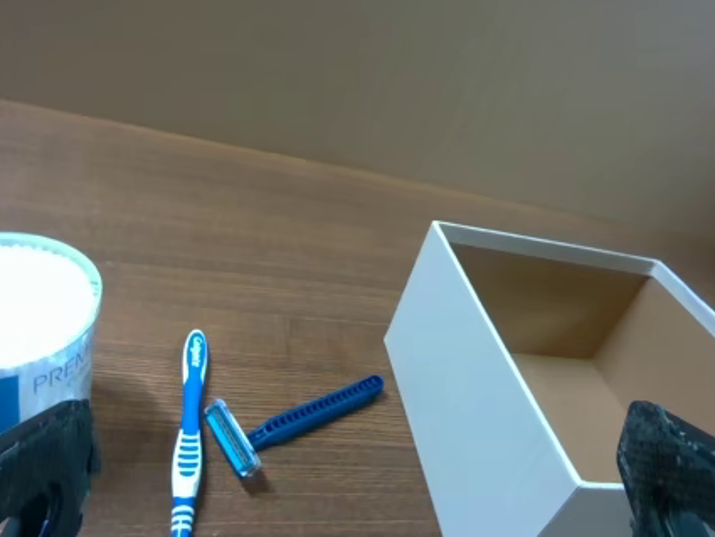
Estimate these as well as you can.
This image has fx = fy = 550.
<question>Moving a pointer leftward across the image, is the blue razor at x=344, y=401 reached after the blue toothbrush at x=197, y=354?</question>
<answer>no</answer>
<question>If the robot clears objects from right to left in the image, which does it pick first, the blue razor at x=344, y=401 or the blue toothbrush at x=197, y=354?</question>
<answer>the blue razor</answer>
